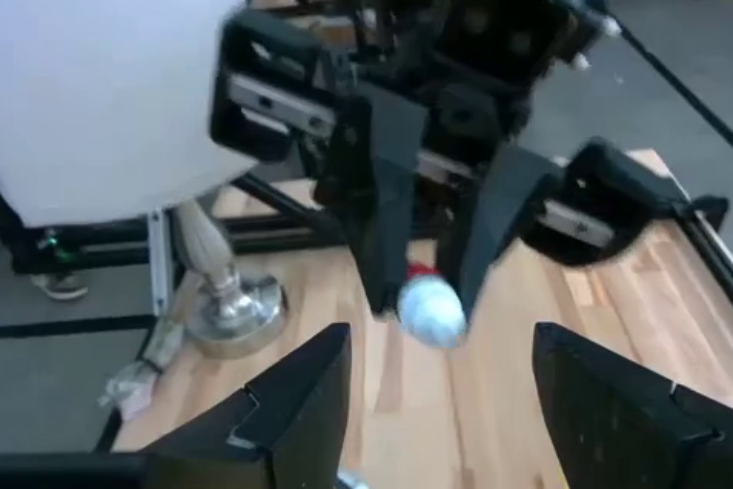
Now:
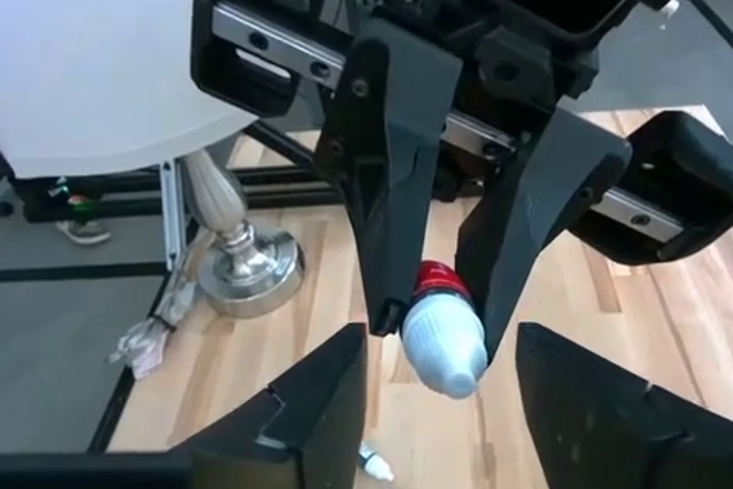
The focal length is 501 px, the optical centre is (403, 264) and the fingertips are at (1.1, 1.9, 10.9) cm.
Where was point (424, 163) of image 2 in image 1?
[405, 188]
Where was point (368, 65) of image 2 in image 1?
[355, 117]
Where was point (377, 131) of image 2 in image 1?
[365, 168]
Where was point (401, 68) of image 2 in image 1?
[382, 117]
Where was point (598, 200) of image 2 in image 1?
[543, 211]
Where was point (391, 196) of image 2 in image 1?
[381, 213]
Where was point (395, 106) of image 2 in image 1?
[379, 145]
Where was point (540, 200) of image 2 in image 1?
[495, 210]
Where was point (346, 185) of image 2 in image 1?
[341, 214]
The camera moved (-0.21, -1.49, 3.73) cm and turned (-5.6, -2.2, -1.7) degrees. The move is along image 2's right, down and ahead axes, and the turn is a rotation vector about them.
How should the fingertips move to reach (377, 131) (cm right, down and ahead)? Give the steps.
In image 1: (365, 168)
Lens distortion: small
With the camera's turn undone = (365, 168) rotated by (5.6, 2.2, 1.7) degrees = (387, 116)
Shift in y = 116 - 131 = -15 px
Pixels from centre = 116 - 264 = -148 px
Depth = (focal length * move down - pixels from centre * move ahead) / shift = (501 * (-1.49) - (-148) * 3.73) / (-15) = (-746.49 - (-552.04)) / (-15) = -194.45 / (-15) = 13.0 cm
Right of the camera = (x - centre x) * depth / focal length = (377 - 403) * 13.0 / 501 = -0.7 cm
Down from the camera = (y - centre y) * depth / focal length = (131 - 264) * 13.0 / 501 = -3.5 cm
From the fingertips = (right, down, depth) - fingertips = (-0.7, -3.5, 13.0) - (1.1, 1.9, 10.9) = (-1.8, -5.4, 2.1) cm
Would the fingertips close on that exact spot? no
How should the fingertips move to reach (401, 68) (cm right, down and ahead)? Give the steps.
In image 1: (382, 117)
Lens distortion: small
With the camera's turn undone = (382, 117) rotated by (5.6, 2.2, 1.7) degrees = (406, 62)
Shift in y = 62 - 68 = -6 px, too small to triangulate
Depth by eye: about 12.9 cm
Right of the camera = (x - centre x) * depth / focal length = (401 - 403) * 12.9 / 501 = -0.1 cm
Down from the camera = (y - centre y) * depth / focal length = (68 - 264) * 12.9 / 501 = -5.0 cm
From the fingertips = (right, down, depth) - fingertips = (-0.1, -5.0, 12.9) - (1.1, 1.9, 10.9) = (-1.2, -6.9, 2.0) cm
Would the fingertips close on that exact spot? no
